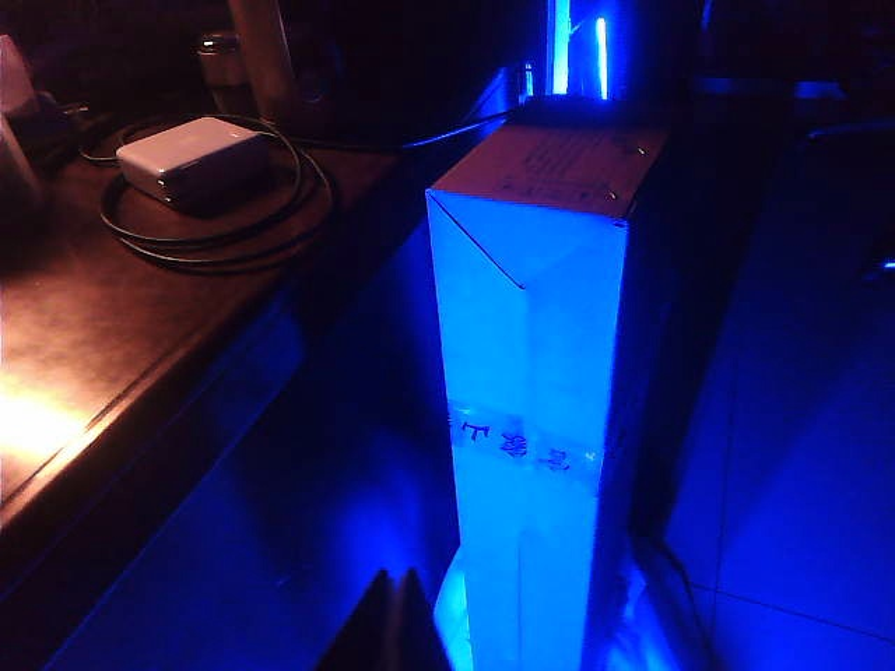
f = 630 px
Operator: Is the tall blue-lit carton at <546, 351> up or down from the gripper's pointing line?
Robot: down
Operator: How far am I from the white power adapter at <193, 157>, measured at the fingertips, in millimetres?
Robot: roughly 404 millimetres
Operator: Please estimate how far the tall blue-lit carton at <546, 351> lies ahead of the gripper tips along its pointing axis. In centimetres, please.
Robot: roughly 26.0 centimetres
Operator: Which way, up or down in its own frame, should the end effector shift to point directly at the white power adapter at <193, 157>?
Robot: down
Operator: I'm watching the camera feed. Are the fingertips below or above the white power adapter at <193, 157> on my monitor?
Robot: below
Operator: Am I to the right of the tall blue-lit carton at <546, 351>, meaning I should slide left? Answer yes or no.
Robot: no
